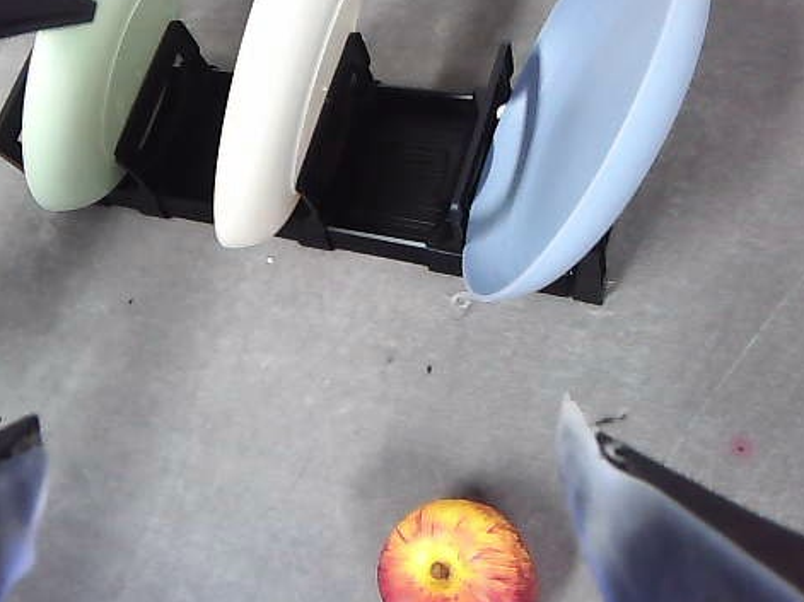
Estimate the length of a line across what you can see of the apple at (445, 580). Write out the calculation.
Physical size ≈ 7.0 cm
Edge pixels: (378, 580), (535, 580)
Size in pixels = 535 − 378 = 157 px
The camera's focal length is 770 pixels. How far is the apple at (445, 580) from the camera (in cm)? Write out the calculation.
Distance = focal length × physical size ÷ size in pixels = 770 × 7.0 ÷ 157 = 34.3 cm
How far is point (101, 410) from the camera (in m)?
0.51
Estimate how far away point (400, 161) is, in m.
0.49
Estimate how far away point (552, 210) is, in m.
0.39
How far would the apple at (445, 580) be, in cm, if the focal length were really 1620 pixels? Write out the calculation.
Distance = focal length × physical size ÷ size in pixels = 1620 × 7.0 ÷ 157 = 72.2 cm
